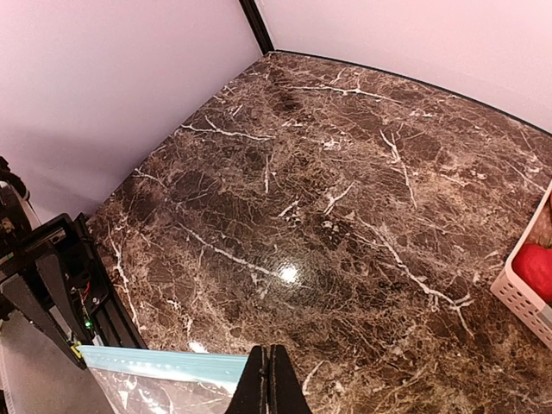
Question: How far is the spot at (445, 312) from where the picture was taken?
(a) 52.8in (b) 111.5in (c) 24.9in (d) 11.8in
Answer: d

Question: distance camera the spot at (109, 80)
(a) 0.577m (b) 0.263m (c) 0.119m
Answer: a

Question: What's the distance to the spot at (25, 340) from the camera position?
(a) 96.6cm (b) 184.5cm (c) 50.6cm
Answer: c

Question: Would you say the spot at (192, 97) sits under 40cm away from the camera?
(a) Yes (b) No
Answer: b

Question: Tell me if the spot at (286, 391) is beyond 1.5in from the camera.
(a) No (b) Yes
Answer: b

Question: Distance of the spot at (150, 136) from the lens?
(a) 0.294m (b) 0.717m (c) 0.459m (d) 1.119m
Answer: b

